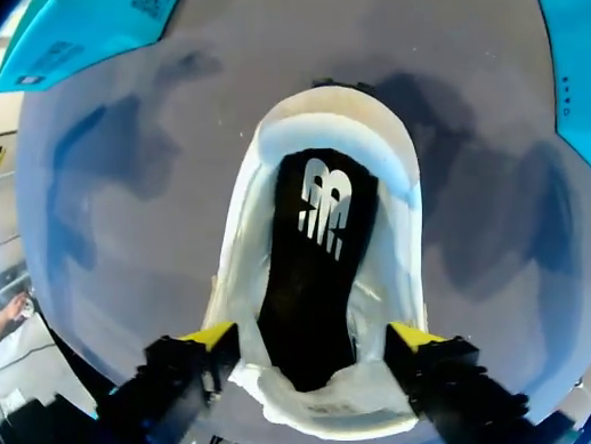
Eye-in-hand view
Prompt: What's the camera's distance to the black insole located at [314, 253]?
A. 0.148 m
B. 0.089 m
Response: A.

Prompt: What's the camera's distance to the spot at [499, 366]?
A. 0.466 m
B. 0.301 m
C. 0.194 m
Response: C.

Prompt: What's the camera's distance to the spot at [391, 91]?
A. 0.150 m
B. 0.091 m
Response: A.

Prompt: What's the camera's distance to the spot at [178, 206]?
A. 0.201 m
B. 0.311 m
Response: A.

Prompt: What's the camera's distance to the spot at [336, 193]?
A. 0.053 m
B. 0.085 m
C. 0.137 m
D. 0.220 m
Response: C.

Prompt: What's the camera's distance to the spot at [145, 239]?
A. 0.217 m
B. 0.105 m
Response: A.

